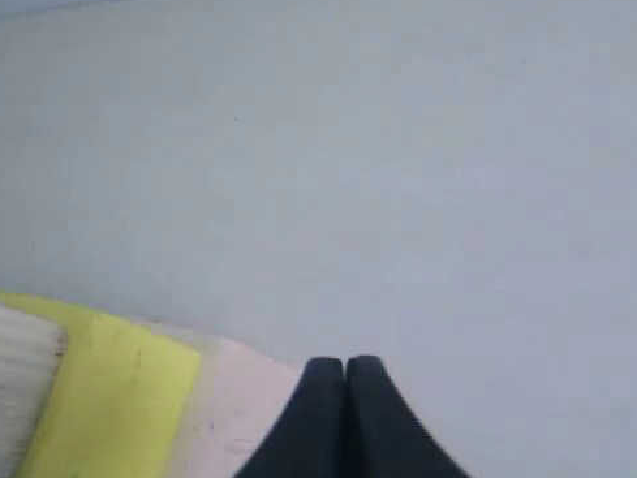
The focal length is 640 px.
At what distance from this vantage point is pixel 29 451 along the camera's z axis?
21.2 cm

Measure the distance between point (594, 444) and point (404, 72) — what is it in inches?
9.30

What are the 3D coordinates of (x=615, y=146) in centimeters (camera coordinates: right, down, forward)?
(14.5, -4.5, 31.2)

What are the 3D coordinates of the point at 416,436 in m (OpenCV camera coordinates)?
(0.013, 0.027, 0.088)

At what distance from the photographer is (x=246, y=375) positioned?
29.0 cm

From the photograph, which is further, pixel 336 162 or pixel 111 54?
pixel 111 54

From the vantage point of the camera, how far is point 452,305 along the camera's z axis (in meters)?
0.317

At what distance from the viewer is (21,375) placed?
0.686ft

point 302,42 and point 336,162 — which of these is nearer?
point 336,162

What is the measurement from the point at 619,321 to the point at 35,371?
0.762 feet

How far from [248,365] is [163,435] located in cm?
4.9

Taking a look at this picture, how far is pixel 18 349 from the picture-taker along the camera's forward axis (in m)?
0.208

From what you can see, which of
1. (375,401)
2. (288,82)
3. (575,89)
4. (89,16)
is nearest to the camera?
(375,401)

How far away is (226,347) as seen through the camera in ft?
0.911

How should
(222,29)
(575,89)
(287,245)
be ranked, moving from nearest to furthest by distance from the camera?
(575,89) → (287,245) → (222,29)

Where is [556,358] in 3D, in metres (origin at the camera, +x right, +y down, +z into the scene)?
(0.106, 0.053, 0.285)

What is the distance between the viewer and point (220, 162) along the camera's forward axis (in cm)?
43.7

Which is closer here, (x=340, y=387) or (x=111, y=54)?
(x=340, y=387)

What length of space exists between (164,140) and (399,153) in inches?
7.52

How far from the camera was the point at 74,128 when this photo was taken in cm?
53.2

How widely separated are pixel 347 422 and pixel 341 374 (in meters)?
0.011

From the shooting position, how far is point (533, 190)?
322mm

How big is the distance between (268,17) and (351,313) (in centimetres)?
25.2
